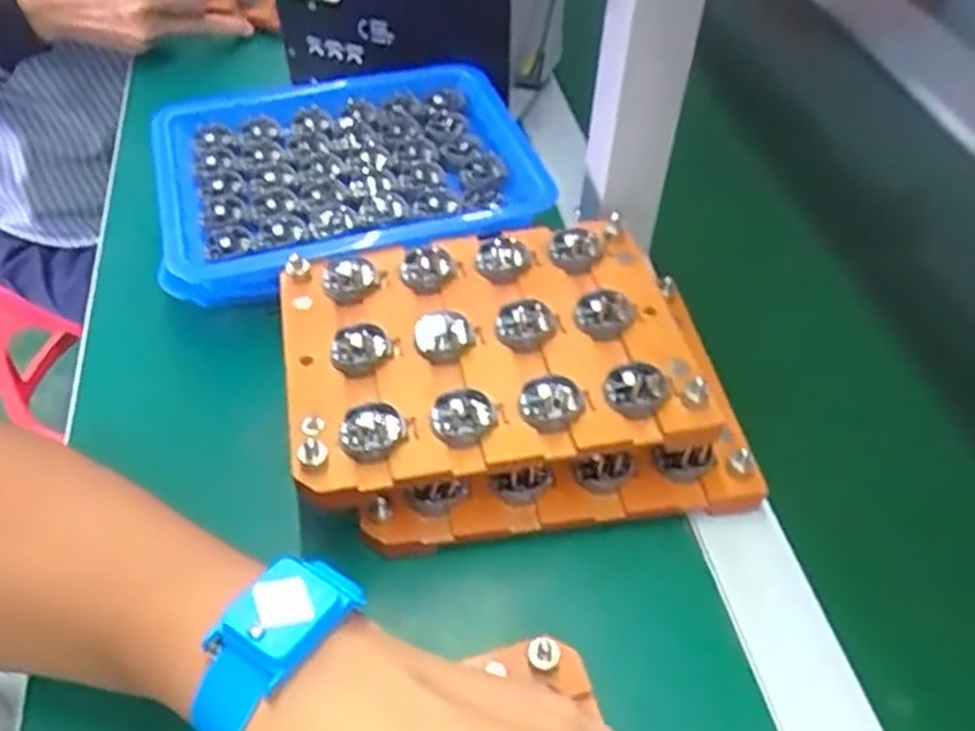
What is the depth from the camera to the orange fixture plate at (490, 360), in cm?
39.9
